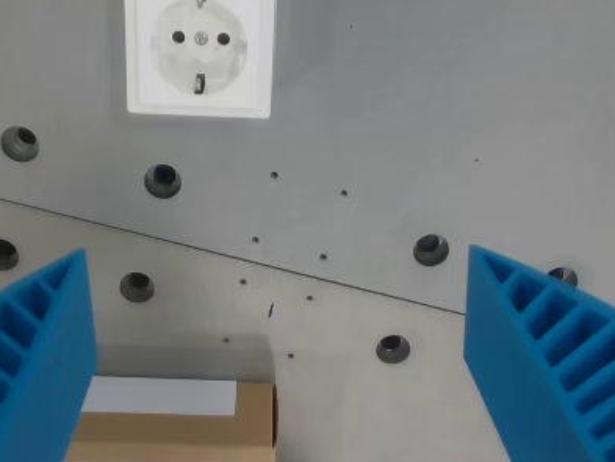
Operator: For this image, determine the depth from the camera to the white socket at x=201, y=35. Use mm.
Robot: 406 millimeters.
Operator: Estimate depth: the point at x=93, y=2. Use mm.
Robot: 431 millimeters.
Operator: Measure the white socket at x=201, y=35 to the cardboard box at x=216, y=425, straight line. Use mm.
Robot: 191 millimeters.
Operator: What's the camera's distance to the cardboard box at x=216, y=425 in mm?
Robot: 469 millimeters.
